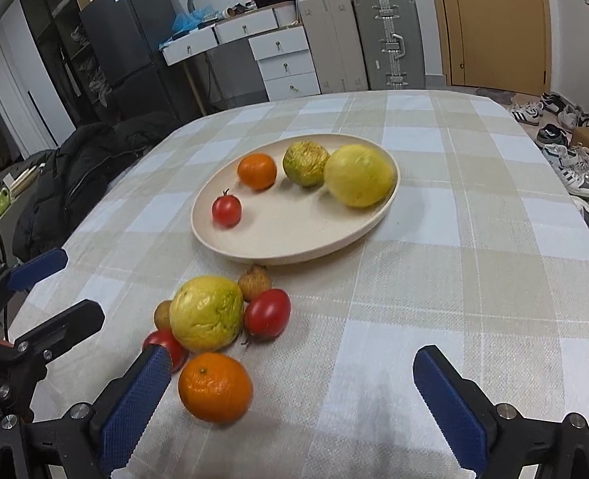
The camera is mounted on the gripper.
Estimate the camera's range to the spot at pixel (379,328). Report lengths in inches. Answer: That's 6.8 inches.
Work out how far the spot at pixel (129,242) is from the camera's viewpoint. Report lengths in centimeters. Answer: I'd estimate 32.3 centimeters.
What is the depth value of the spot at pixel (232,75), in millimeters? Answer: About 2054 millimeters.
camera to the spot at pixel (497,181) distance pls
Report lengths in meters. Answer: Depth: 0.248 meters.
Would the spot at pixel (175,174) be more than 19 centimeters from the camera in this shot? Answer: yes
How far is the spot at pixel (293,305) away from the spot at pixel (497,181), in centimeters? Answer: Best guess: 24.0 centimeters.
